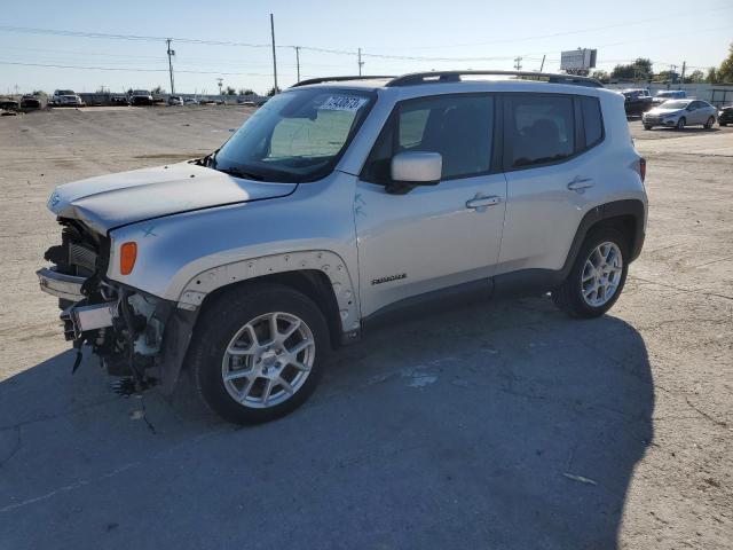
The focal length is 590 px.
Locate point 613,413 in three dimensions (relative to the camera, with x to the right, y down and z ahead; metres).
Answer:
(1.50, 0.84, 3.59)

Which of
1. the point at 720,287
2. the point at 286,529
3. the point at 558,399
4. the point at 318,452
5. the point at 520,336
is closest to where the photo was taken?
the point at 286,529

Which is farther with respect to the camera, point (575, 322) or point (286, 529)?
point (575, 322)

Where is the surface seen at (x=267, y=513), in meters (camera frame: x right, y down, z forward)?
(-0.45, 1.09, 2.70)

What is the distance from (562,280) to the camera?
4.69 meters

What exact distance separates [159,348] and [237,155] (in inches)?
63.5

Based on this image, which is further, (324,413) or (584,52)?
(584,52)

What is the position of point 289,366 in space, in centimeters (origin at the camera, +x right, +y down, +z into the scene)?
(-46, 54, 350)

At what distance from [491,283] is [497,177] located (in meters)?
0.76

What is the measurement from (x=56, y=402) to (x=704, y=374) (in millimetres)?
4280

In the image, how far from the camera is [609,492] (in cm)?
287

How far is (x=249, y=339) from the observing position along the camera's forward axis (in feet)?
10.9

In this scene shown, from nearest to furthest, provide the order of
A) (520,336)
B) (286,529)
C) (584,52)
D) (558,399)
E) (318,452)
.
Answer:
(286,529) < (318,452) < (558,399) < (520,336) < (584,52)

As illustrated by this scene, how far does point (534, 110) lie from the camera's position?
173 inches

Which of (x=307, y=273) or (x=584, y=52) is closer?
(x=307, y=273)

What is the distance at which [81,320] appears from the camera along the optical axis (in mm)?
3154

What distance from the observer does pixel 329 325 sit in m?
3.63

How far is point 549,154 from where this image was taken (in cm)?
446

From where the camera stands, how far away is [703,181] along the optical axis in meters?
12.9

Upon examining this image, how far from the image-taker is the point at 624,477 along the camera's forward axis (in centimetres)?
298

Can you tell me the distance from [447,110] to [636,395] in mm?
2225

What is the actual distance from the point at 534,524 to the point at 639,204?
10.7 ft

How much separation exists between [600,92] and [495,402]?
9.23ft
